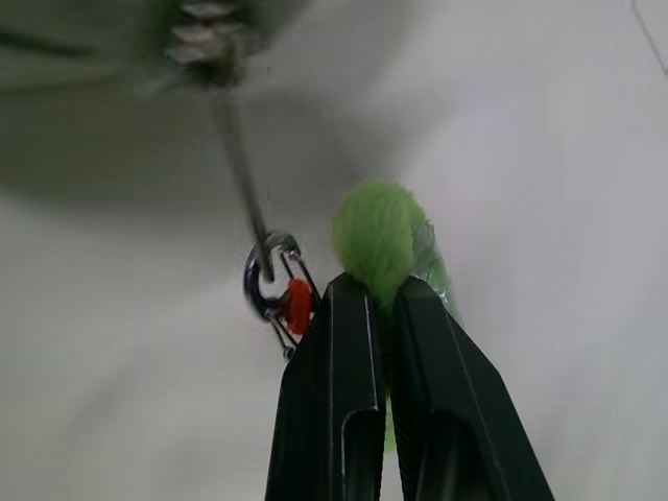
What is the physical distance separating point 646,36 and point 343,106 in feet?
0.730

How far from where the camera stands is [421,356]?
6.6 cm

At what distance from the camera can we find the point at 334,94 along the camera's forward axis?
13.9 centimetres

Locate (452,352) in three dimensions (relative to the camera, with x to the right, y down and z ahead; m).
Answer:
(0.020, 0.017, 0.067)

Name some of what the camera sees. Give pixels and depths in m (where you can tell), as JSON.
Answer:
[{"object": "green plush keychain", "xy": [379, 232], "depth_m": 0.085}, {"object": "metal clip", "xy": [272, 288]}]

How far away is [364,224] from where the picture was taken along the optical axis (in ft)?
0.282

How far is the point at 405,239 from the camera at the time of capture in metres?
0.087

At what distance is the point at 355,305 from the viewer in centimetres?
7.5

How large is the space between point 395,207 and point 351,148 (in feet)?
0.187

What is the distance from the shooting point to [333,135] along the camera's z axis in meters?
0.136

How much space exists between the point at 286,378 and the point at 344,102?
0.342ft

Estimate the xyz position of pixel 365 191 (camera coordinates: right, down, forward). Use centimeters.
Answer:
(0.8, -1.3, 9.1)

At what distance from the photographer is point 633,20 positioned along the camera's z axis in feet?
0.781

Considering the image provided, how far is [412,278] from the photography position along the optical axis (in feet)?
0.281
